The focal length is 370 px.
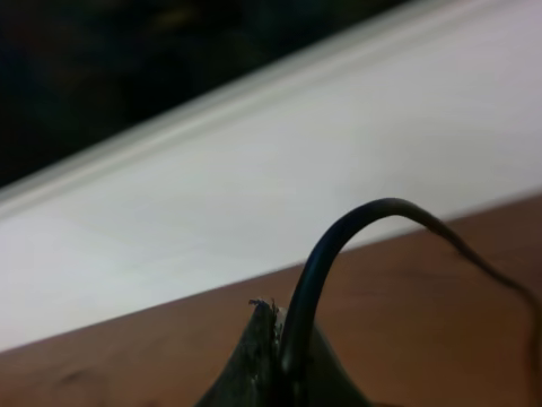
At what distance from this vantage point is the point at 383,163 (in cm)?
57.6

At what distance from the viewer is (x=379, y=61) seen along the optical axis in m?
0.467

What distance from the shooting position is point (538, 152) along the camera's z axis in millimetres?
574

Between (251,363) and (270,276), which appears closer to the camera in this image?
(251,363)

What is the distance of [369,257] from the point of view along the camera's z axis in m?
0.691

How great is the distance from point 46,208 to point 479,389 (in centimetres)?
71.2

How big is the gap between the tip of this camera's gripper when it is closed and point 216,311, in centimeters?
70.0

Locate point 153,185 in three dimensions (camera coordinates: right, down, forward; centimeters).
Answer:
(-18.9, -2.8, 58.9)

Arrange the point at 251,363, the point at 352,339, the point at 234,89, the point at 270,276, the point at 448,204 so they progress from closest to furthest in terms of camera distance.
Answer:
the point at 251,363 → the point at 234,89 → the point at 352,339 → the point at 448,204 → the point at 270,276

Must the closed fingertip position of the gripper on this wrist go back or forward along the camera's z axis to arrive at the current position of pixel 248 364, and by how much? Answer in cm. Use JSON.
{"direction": "back", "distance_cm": 3.2}

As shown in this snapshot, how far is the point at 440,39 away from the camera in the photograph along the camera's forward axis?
448mm

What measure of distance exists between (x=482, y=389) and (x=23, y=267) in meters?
0.814

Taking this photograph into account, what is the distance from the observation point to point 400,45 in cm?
45.6

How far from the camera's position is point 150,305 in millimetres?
826

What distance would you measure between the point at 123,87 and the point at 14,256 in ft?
1.314

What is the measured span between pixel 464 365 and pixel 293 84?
0.459m

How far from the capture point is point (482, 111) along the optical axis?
0.519 meters

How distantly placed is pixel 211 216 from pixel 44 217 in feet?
0.937

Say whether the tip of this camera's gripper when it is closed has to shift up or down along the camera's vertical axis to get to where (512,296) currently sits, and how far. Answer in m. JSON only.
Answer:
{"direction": "down", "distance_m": 0.106}

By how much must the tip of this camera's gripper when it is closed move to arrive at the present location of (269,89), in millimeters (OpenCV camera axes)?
(-3, -187, 397)

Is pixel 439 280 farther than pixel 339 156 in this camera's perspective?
Yes

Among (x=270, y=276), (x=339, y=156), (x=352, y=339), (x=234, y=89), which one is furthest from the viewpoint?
(x=270, y=276)

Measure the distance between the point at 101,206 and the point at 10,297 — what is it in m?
0.383

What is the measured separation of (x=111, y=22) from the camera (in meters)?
0.558

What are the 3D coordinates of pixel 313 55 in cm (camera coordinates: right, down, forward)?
(5.6, -19.4, 47.9)

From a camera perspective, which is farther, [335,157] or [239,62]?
[335,157]

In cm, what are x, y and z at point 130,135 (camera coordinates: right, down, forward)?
(-21.5, -10.5, 56.2)
